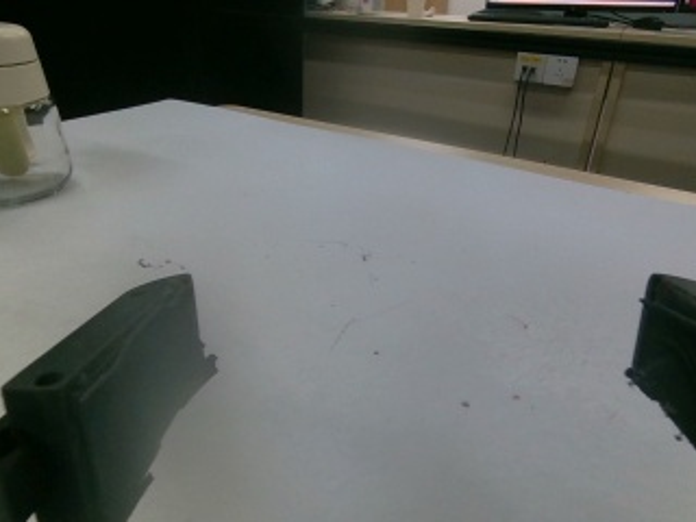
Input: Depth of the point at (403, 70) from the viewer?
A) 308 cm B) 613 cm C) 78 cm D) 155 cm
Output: D) 155 cm
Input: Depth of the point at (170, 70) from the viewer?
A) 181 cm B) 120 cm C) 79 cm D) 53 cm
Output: B) 120 cm
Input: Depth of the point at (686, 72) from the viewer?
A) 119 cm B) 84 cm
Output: A) 119 cm
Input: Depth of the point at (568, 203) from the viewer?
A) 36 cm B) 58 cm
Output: A) 36 cm
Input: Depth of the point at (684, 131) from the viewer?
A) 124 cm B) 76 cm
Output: A) 124 cm
